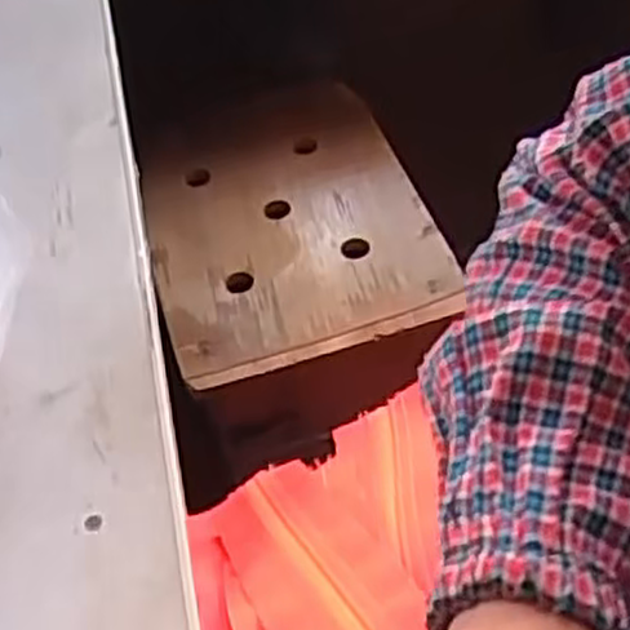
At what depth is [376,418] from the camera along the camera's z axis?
549 mm

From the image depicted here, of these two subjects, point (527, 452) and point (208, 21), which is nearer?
point (527, 452)

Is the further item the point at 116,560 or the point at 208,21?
the point at 208,21

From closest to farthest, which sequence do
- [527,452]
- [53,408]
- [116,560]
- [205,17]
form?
[527,452] < [116,560] < [53,408] < [205,17]

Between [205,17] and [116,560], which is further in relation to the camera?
[205,17]

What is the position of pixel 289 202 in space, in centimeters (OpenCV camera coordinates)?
(-2.4, -10.4, 90.0)

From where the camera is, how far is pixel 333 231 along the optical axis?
2.843 ft

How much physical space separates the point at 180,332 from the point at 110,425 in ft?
0.94

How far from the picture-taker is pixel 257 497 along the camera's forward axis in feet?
1.78

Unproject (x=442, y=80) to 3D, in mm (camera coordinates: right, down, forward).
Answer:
(162, -299, 1249)

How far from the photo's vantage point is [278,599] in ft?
1.42

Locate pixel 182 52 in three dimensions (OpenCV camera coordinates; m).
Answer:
(-0.153, -0.304, 1.129)

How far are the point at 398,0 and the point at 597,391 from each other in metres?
0.92

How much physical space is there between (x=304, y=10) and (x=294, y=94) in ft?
0.61

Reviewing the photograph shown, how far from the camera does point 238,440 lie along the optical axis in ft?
2.73

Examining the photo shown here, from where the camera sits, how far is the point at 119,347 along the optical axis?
548 millimetres

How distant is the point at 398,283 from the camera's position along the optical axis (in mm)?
830

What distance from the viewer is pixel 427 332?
792 millimetres

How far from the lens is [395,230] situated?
86.4cm

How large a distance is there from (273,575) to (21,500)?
0.455 feet

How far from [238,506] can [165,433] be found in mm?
71

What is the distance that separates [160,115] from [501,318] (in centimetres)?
95.9

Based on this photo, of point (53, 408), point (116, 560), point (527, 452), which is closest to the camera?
point (527, 452)
